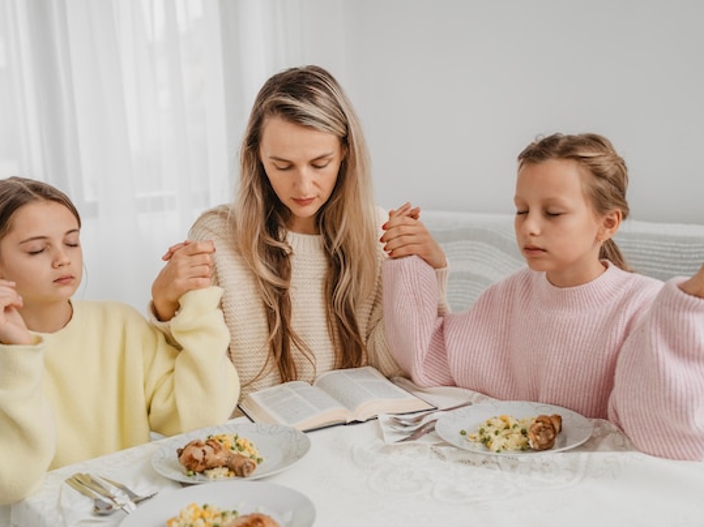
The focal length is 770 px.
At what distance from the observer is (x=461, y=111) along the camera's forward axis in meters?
2.92

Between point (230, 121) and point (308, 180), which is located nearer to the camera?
point (308, 180)

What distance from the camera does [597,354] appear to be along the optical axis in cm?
128

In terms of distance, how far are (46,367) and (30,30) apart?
180cm

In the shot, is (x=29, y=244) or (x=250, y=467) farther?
(x=29, y=244)

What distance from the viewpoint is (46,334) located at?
134 cm

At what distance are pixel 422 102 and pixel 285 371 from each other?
5.66ft

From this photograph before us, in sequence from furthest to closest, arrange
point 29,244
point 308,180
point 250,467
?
point 308,180, point 29,244, point 250,467

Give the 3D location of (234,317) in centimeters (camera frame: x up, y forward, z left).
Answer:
(-11, 164, 25)

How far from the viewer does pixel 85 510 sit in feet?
3.31

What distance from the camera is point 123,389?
4.62ft

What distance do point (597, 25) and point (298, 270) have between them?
1350mm

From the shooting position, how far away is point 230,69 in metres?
3.28

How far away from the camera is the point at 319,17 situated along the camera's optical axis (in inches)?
135

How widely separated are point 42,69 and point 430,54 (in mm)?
1440

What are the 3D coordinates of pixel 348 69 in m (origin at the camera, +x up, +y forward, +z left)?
(0.87, 3.47, 0.02)

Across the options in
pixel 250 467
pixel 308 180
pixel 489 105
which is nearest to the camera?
pixel 250 467

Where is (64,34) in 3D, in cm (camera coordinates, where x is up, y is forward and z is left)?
(82, 277, 103)

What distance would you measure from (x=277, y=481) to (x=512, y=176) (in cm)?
192

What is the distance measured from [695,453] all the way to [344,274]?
812 mm

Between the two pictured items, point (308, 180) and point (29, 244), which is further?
point (308, 180)

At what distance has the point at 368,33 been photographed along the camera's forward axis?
334 cm

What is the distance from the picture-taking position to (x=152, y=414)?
1.41 m
